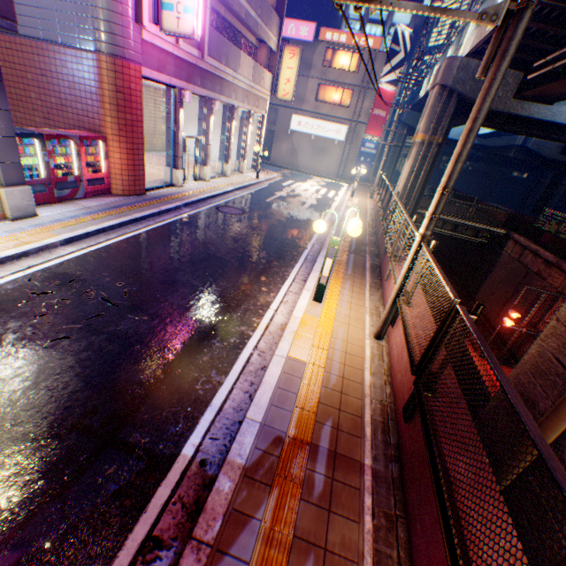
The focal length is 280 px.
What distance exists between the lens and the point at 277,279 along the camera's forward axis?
8.13m

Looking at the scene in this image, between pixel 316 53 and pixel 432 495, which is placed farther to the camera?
pixel 316 53

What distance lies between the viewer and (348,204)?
19.2 metres

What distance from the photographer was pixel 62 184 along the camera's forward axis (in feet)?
30.3

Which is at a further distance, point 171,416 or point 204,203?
point 204,203

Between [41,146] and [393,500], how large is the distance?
460 inches

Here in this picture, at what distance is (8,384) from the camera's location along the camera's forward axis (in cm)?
387

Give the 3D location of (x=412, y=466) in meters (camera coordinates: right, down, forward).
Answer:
(1.53, 2.17, 3.34)

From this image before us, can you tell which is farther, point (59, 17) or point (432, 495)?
point (59, 17)

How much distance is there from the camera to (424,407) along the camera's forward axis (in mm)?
3115

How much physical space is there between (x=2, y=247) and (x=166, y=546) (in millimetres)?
7204

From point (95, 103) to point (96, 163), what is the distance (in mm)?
1968

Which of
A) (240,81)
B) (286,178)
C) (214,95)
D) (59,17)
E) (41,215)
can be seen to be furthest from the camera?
(286,178)

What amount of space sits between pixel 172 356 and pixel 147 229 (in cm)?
610

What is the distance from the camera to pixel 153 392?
13.8ft

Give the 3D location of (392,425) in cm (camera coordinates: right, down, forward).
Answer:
(161, 211, 418)

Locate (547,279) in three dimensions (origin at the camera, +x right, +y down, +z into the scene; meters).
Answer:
(15.44, -0.23, 16.50)

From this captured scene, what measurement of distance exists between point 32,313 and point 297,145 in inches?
1258

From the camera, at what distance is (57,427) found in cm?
351

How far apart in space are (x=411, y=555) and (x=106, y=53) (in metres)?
13.8

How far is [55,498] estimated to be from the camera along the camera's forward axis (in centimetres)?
291

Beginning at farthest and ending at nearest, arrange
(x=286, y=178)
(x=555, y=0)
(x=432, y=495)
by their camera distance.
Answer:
(x=286, y=178) → (x=555, y=0) → (x=432, y=495)

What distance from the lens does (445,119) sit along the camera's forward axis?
59.8 feet
